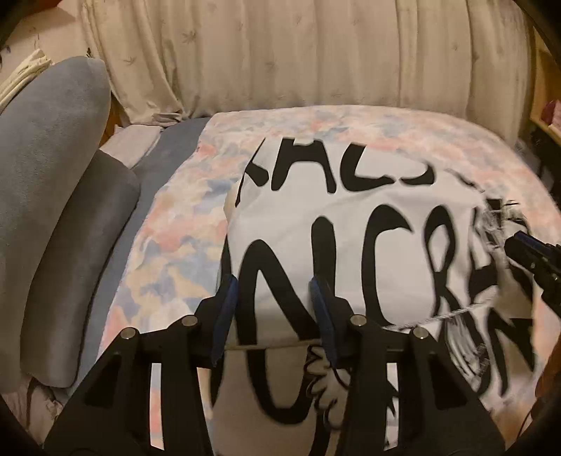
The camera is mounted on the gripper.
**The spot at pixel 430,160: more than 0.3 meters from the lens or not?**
Yes

